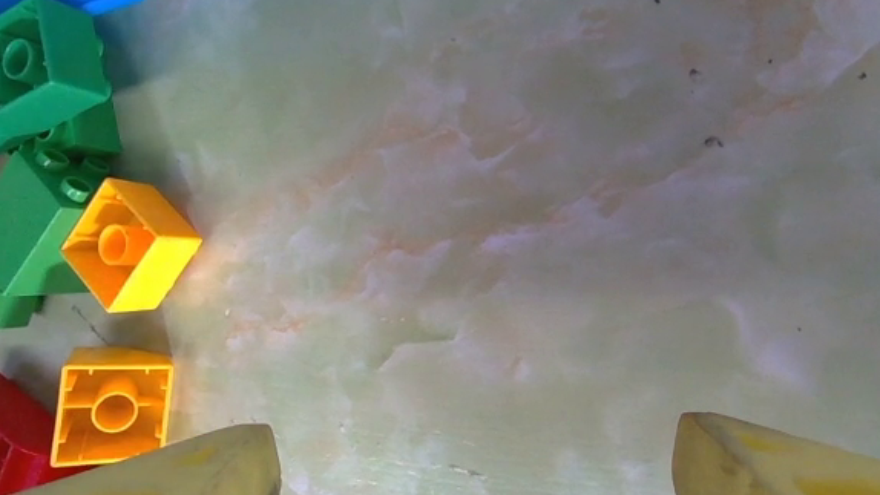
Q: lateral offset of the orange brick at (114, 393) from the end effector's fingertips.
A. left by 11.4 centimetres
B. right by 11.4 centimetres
A.
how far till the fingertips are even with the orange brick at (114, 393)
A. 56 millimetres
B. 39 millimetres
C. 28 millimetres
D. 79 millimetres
D.
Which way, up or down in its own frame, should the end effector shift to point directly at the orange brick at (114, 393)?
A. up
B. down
B.
